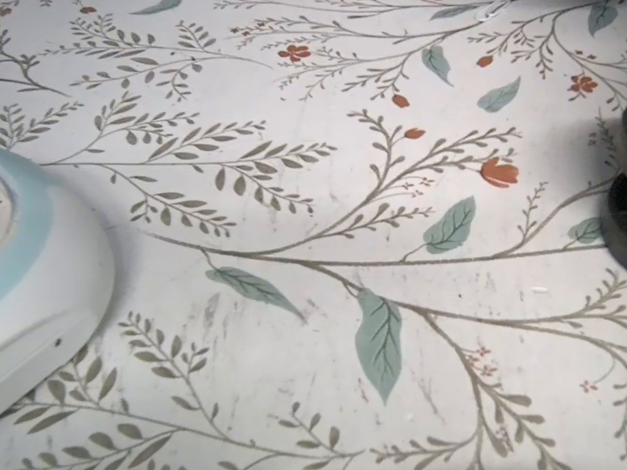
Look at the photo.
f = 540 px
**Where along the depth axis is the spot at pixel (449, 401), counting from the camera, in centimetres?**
15

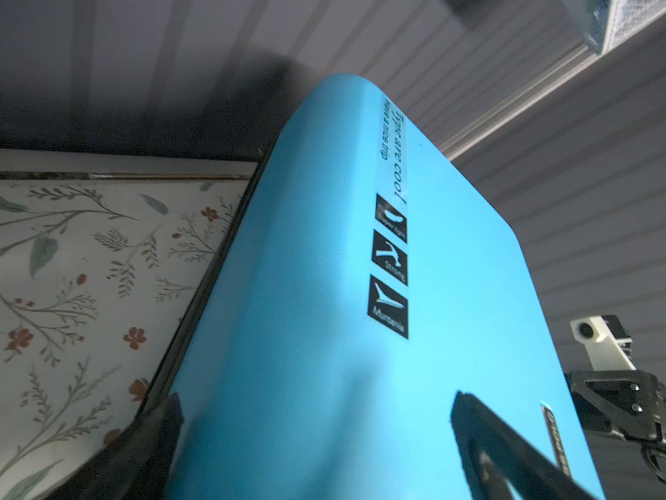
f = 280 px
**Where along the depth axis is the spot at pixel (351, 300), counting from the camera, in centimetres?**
14

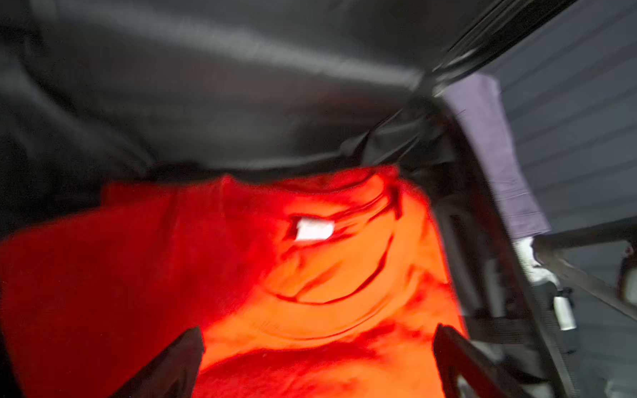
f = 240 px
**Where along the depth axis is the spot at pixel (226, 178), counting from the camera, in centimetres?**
16

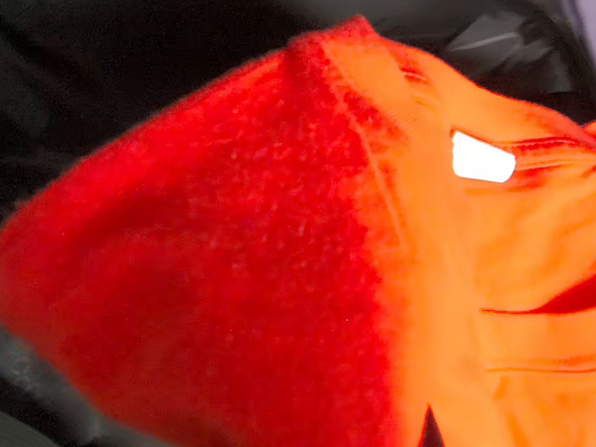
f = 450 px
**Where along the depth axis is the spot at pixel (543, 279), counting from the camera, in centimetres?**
16

